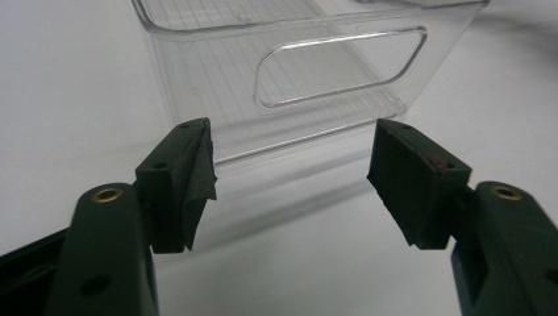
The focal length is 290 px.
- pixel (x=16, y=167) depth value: 13.7 cm
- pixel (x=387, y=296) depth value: 12.8 cm
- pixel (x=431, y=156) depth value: 8.0 cm
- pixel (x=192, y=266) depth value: 12.4 cm
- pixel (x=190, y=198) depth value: 8.3 cm
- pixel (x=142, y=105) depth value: 16.8 cm
